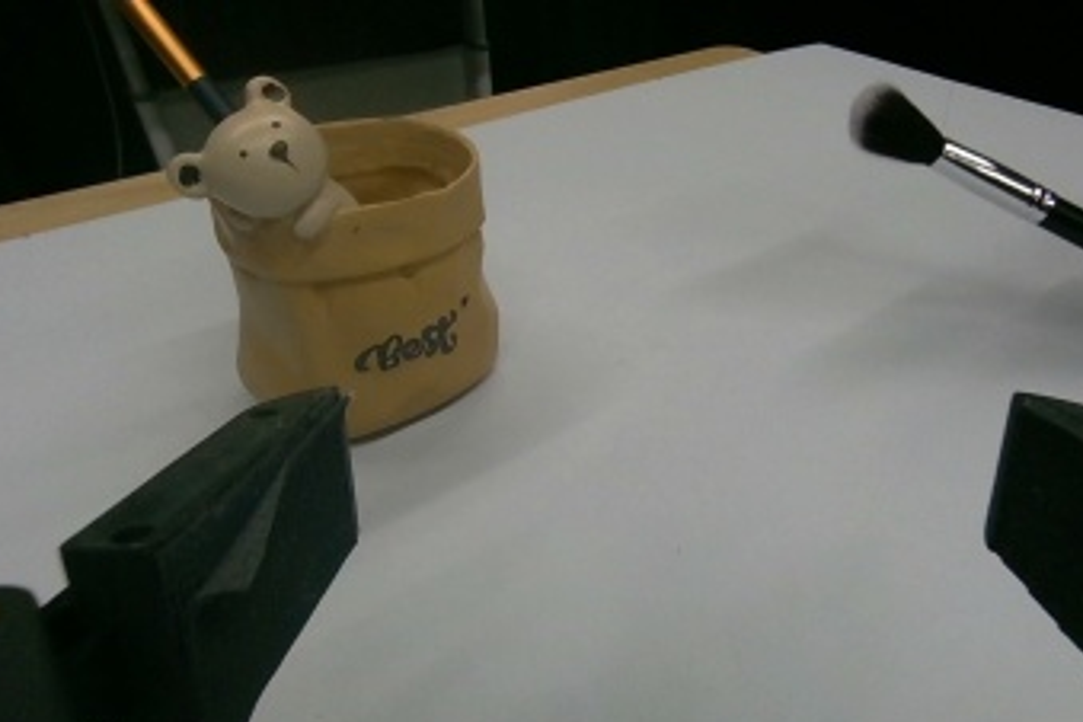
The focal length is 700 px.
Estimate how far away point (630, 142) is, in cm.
42.4
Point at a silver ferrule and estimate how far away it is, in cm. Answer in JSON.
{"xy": [988, 180], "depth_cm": 25.2}
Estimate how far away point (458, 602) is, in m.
0.18
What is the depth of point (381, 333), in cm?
20.0
